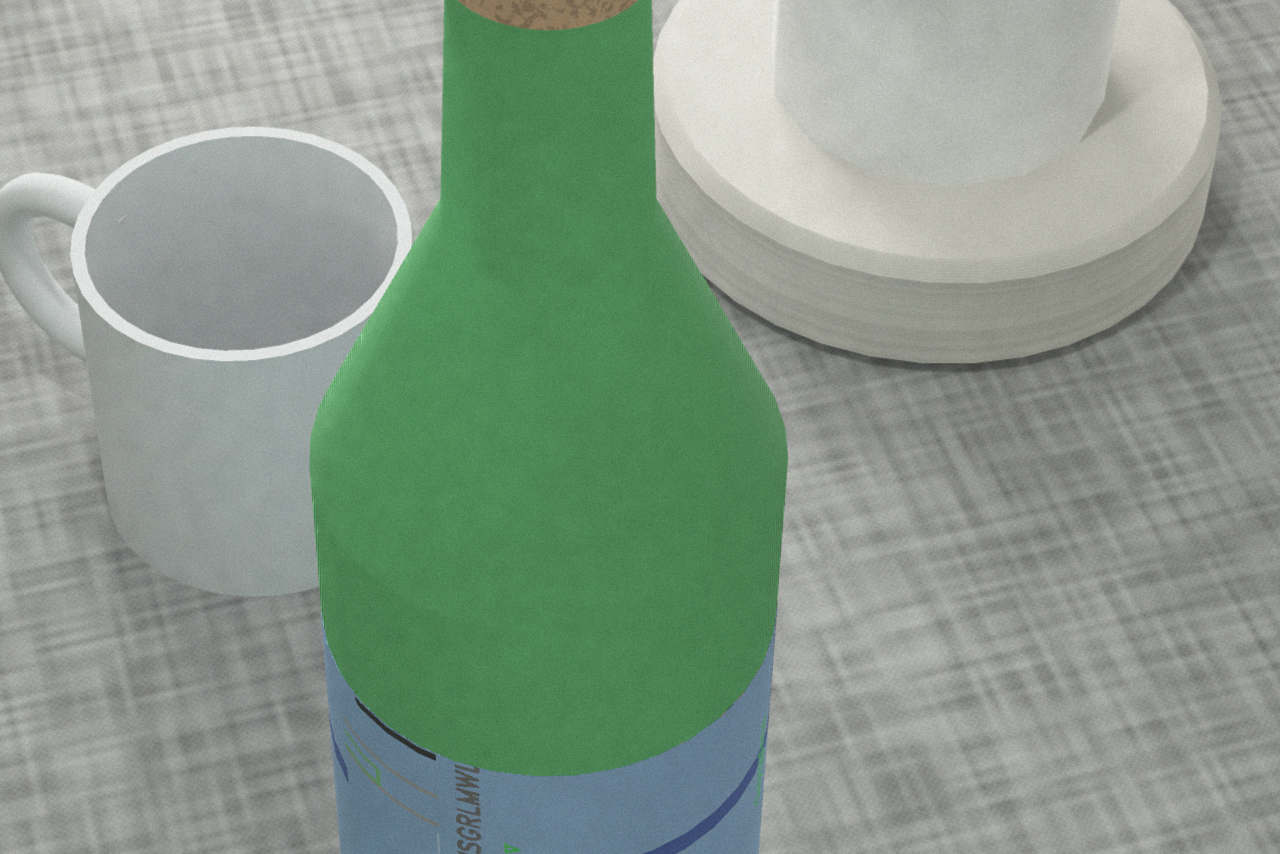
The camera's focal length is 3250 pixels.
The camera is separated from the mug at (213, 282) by 759 millimeters.
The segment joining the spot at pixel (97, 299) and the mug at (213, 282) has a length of 69 millimeters.
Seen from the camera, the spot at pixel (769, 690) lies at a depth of 548 millimeters.
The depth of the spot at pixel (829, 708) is 717 millimeters.
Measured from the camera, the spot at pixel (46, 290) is 759 millimeters away.
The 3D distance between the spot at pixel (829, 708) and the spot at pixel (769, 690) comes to 172 millimeters.
